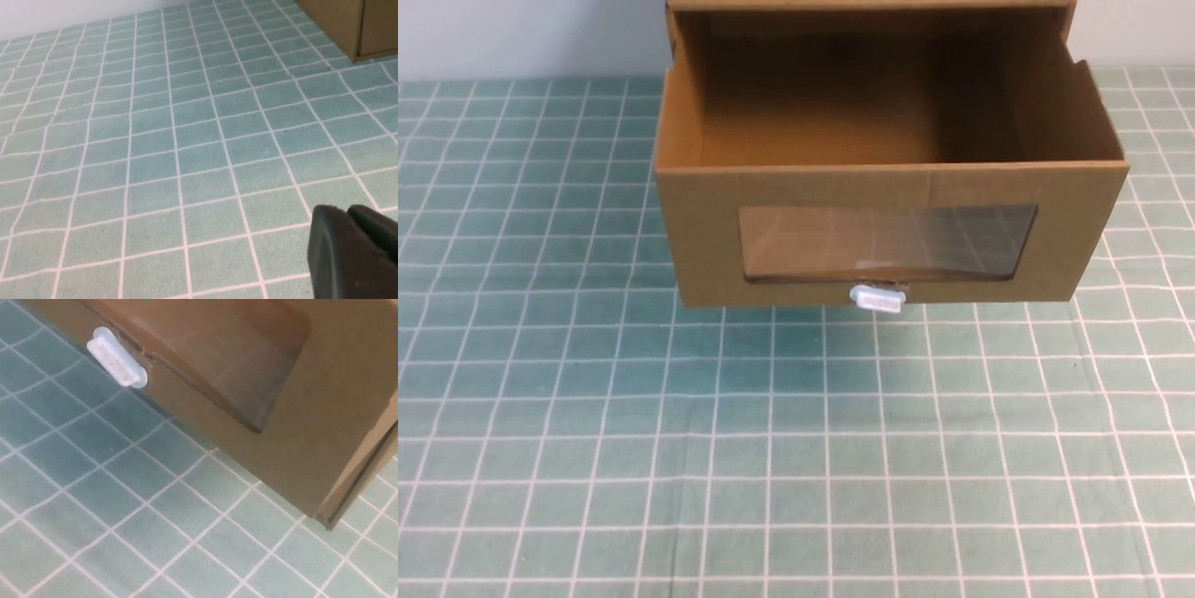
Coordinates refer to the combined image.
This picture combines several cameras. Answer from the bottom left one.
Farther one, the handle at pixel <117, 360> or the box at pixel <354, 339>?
The handle.
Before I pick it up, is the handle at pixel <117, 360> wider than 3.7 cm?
Nope.
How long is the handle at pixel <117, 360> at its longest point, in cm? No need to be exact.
4 cm.
